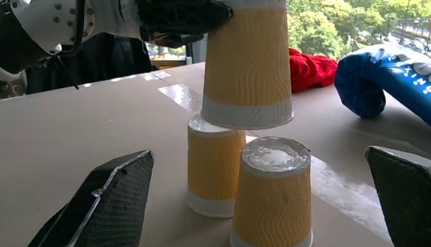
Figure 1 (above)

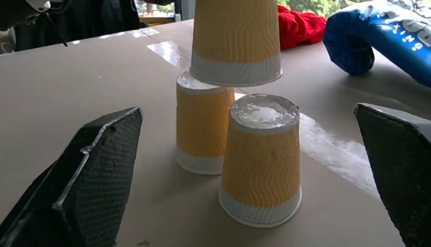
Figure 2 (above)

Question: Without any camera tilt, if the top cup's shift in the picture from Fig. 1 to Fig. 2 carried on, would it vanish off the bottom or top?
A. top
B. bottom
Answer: A

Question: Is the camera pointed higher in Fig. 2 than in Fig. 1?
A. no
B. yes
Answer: A

